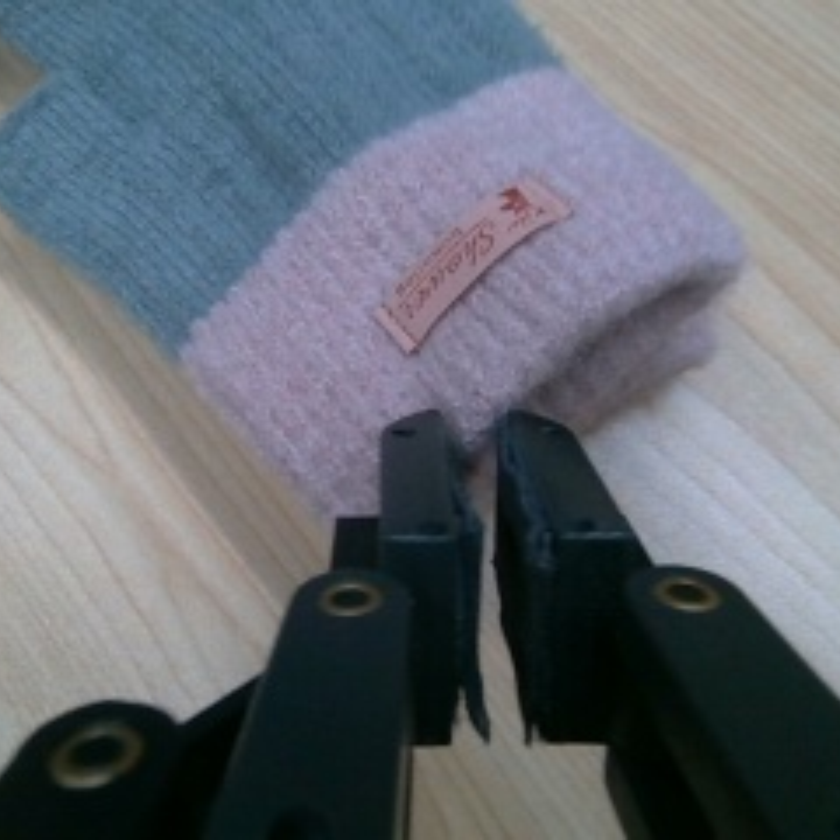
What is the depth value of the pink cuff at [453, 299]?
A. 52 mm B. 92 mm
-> B.
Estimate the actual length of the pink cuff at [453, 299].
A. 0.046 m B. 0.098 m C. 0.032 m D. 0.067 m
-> D.
